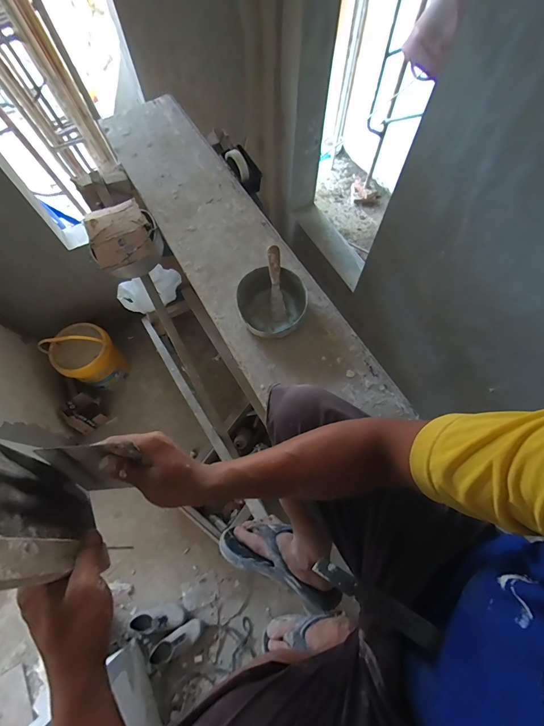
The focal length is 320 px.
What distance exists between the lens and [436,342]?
3.688 ft

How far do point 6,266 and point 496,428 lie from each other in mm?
2040

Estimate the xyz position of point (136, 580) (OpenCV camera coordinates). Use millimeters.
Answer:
(-718, 1147, 1667)

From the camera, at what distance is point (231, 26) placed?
1253 millimetres

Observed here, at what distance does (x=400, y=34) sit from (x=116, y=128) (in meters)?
1.890

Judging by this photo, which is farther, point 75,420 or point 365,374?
point 75,420

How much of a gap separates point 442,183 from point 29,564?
1.102 metres

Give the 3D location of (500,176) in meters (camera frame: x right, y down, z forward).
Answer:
(0.527, -0.429, 0.728)

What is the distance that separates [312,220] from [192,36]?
86.1cm

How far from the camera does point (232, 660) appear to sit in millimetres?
1524

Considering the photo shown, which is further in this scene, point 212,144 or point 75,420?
point 75,420

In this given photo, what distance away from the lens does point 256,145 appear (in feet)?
5.384

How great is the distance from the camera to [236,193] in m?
0.913

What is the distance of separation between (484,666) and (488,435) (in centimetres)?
18.5

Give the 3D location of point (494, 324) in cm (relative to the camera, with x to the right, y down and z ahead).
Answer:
(64.8, -11.1, 91.8)

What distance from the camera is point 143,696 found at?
4.529ft

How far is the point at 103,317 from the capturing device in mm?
1933

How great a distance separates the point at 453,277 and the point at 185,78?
1.323 metres

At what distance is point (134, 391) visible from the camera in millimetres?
2066

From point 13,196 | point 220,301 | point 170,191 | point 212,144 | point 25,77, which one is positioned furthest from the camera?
point 25,77

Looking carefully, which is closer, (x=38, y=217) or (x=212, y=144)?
(x=212, y=144)

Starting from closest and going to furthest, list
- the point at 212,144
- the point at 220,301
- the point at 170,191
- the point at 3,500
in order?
the point at 3,500
the point at 220,301
the point at 170,191
the point at 212,144

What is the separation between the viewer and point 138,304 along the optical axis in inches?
45.72
